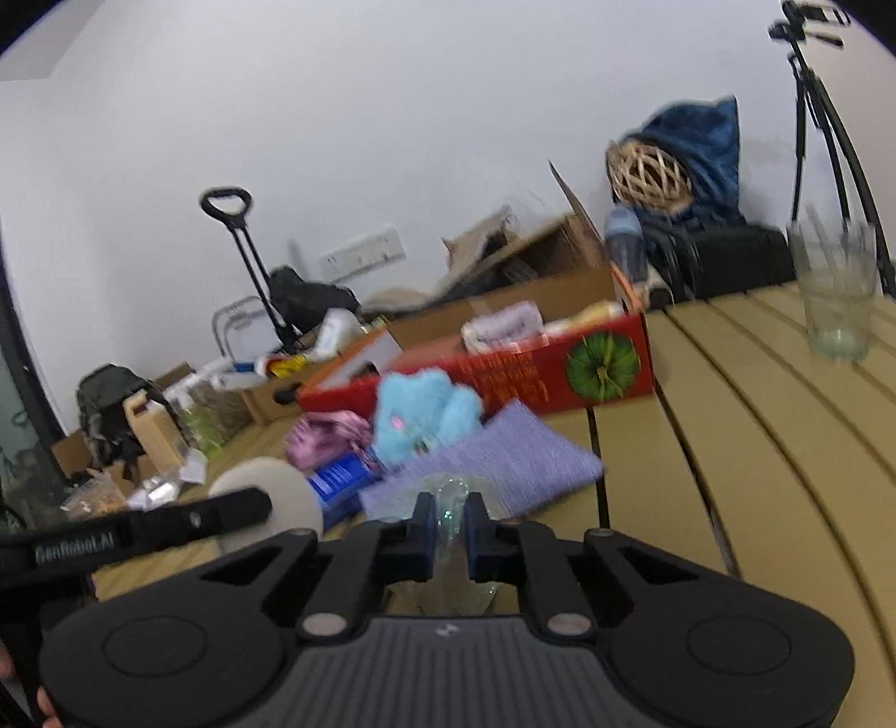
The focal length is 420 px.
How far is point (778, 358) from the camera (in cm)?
27.2
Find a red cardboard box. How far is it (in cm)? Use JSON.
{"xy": [598, 365], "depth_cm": 29.8}
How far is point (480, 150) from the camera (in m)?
0.913
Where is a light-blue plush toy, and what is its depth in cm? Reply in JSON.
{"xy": [421, 413], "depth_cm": 29.2}
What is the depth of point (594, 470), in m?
0.237
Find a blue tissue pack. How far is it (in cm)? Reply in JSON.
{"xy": [337, 484], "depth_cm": 29.8}
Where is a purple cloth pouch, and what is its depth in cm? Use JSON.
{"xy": [318, 438], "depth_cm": 34.2}
